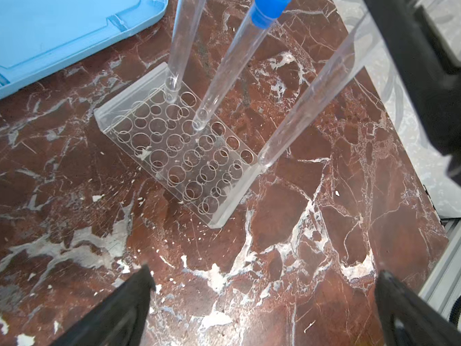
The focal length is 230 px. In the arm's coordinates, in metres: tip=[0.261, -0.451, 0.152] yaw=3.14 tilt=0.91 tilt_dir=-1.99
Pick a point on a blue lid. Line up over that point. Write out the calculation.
Blue lid: pixel (25, 20)
Spot straight below the gripper: (188, 262)
Error right in the image: about -0.157 m
Error up in the image: about 0.186 m
Image right, in the arm's axes = (cos(yaw), sin(yaw)) = (cos(3.14), sin(3.14)) = (-1.000, 0.002)
Image up, in the arm's axes = (-sin(yaw), cos(yaw)) = (-0.002, -1.000)
Move = error right * image right + error up * image up = -0.157 * (-1.000, 0.002) + 0.186 * (-0.002, -1.000) = (0.157, -0.186) m
Target = tip + move = (0.261, -0.451) + (0.157, -0.186) = (0.418, -0.637) m
Distance to move = sqrt(0.157^2 + (-0.186)^2) = 0.243 m
Already lined up (within 0.02 m)? 0.243 >= 0.02, so no
